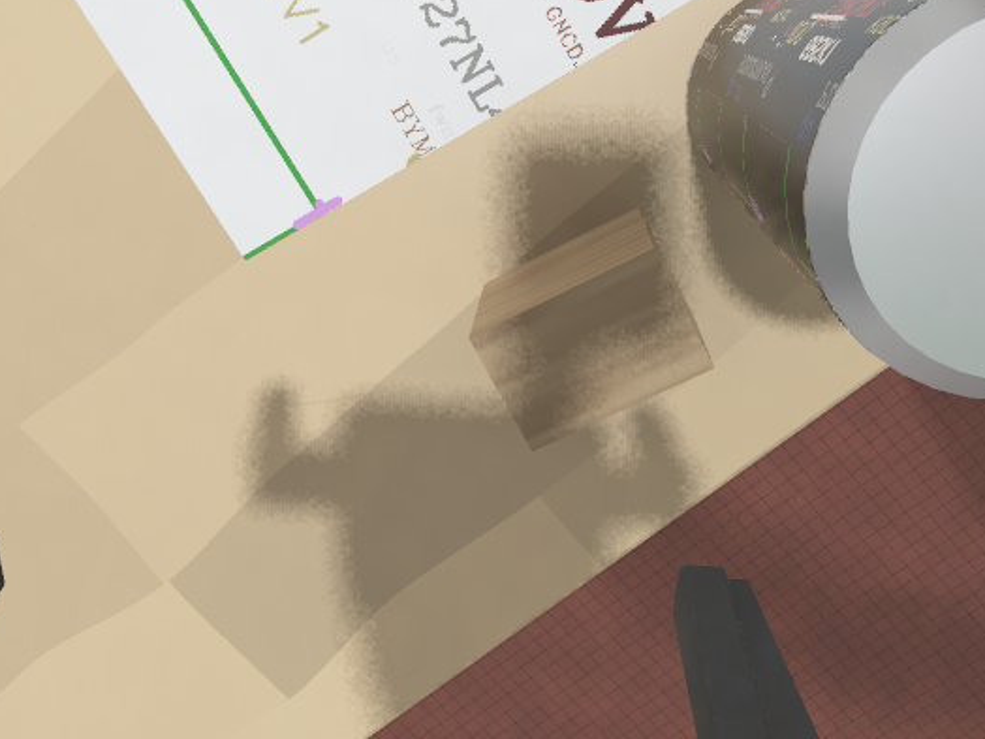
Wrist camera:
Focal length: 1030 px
**Advance the TCP 3 in along its approach direction: would it remain short of the block?
A: Yes
B: No**
A

**What's the sideways correction so the jaws line up with the can?
A: 2.7 in to the right
B: 2.7 in to the left**
A

**Along the approach direction, how far is the can past the fingertips?**
0.7 in.

**Project the fingertip-to-spot at column 61, row 256 vector onto the approach axis: how long is it?
A: 5.9 in
B: 3.5 in**
A

**How far forward, along the gripper's axis, is the spot at column 510, row 589 from the tips of the jaws?
A: 2.1 in
B: 3.3 in
C: 5.2 in
D: 1.3 in**
C

**which direction should the robot hand go, and how much, to face the spot at column 59, row 15 straight on
A: 3.7 in to the right; 1.6 in up
B: 3.7 in to the left; 1.6 in down
C: 3.7 in to the right; 1.6 in down
D: 3.7 in to the left; 1.6 in up**
D

**The spot at column 59, row 15: how far in front of the fingers, along the direction the hand points?
A: 11.4 in
B: 3.4 in
C: 6.3 in**
C

**right shift needed to reach the block?
A: No
B: Yes**
B

